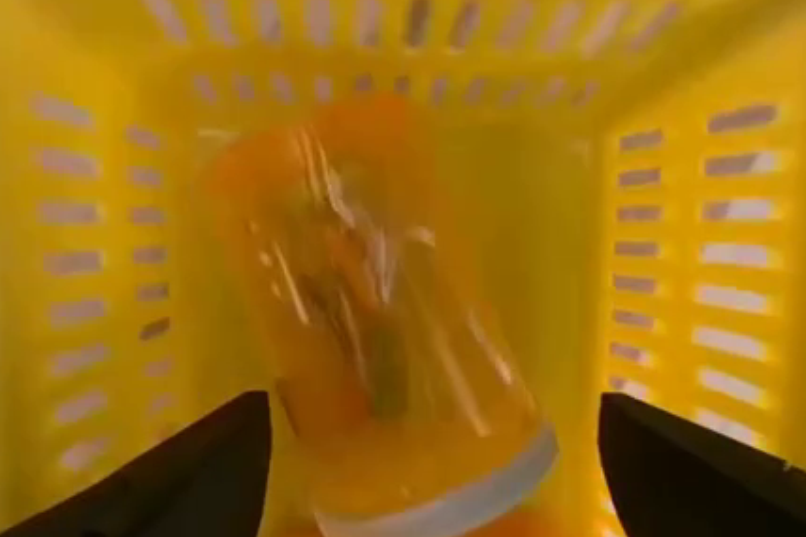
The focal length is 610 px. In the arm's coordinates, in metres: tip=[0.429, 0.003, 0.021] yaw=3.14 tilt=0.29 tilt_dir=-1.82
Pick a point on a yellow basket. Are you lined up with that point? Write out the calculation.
Yellow basket: at (727, 164)
Going straight down, the gripper lands at: (445, 414)
Gap right in the picture ≈ 0.043 m
Gap up in the picture ≈ 0.043 m
Picture right, in the arm's axes = (cos(yaw), sin(yaw)) = (cos(3.14), sin(3.14)) = (-1.000, 0.002)
Picture up, in the arm's axes = (-sin(yaw), cos(yaw)) = (-0.002, -1.000)
Move = gap right × picture right + gap up × picture up = 0.043 × (-1.000, 0.002) + 0.043 × (-0.002, -1.000) = (-0.043, -0.043) m
New position = tip + move = (0.429, 0.003) + (-0.043, -0.043) = (0.386, -0.040) m
Distance to move = √((-0.043)² + (-0.043)²) = 0.061 m
Lined up (within 0.02 m)? 0.061 ≥ 0.02, so no
